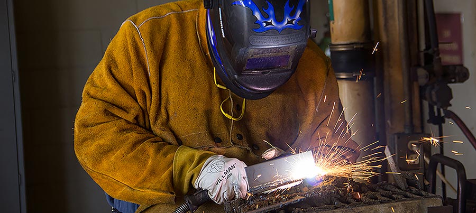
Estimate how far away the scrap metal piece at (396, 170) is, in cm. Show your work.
Edge pixels: (385, 147), (406, 188)
True size ≈ 16.5 cm
Apparent size = √((406 - 385)² + (188 - 147)²) = 46 px
Focal length ≈ 510 px
Depth = focal length × true size / apparent size = 510 × 16.5 / 46 = 182.9 cm
